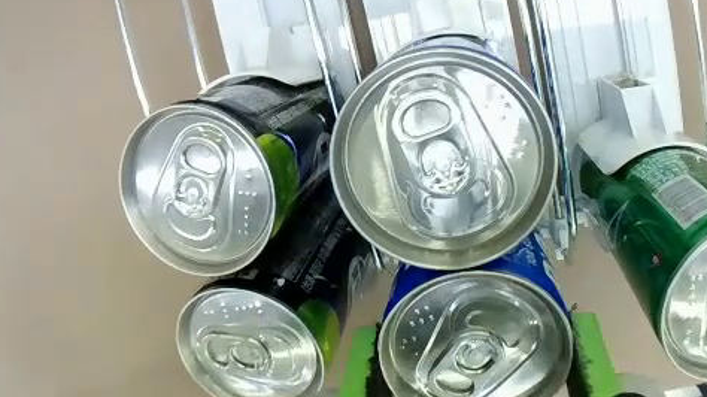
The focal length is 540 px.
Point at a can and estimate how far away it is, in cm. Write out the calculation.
Position in the image: (443, 163)
Endpoints: (370, 76), (518, 242)
Size in the image = sqrt((518 - 370)**2 + (242 - 76)**2) = 222 px
Real size ~ 5.1 cm
Depth = focal length * real size / size in the image = 540 * 5.1 / 222 = 12.4 cm
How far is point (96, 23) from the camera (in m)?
0.25
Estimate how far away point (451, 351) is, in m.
0.13
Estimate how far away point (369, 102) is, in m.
0.12
